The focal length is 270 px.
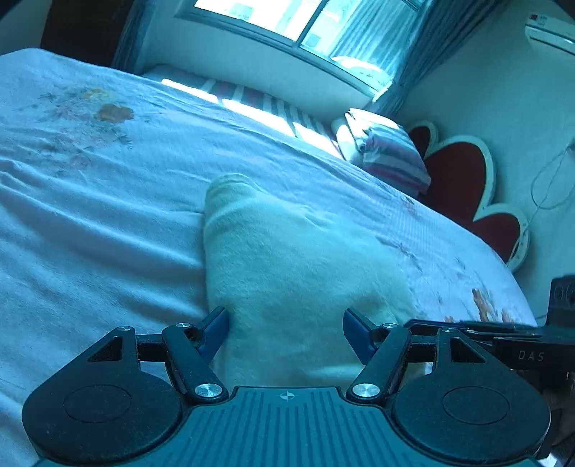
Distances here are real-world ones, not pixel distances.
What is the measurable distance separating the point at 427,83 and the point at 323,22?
2.889 feet

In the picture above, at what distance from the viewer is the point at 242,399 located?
0.205ft

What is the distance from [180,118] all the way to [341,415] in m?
0.429

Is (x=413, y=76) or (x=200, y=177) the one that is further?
(x=413, y=76)

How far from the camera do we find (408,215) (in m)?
0.540

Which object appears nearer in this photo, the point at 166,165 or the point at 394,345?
the point at 394,345

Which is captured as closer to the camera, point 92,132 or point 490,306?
point 92,132

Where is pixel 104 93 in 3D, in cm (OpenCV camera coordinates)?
(-30.1, -25.7, 30.6)

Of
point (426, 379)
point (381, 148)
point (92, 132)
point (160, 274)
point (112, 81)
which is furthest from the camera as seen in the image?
point (381, 148)

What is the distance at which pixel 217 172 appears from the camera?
0.311m

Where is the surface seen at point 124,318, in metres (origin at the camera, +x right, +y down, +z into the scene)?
(-0.112, 0.047, 0.155)

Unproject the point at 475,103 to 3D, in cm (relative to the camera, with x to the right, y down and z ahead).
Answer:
(131.0, -102.1, 129.9)

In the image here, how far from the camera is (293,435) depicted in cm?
5.0

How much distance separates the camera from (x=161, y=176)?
0.855ft

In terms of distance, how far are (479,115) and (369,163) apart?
0.967 m

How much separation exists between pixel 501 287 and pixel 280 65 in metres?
1.754

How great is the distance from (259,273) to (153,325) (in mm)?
85

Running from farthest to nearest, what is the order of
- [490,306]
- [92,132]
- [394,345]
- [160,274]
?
[490,306]
[92,132]
[160,274]
[394,345]

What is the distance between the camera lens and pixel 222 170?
31.7 cm

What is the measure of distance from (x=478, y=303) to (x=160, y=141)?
64.1 centimetres

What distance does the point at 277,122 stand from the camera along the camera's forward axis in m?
1.384

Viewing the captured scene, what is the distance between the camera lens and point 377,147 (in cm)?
130.7

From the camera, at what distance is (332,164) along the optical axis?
0.498 metres
